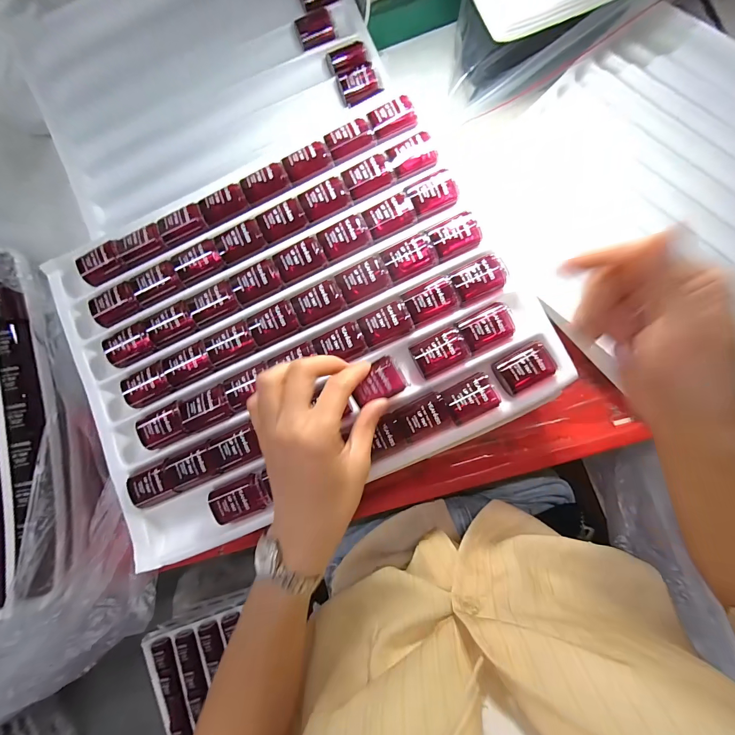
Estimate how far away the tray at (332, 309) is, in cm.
29.1
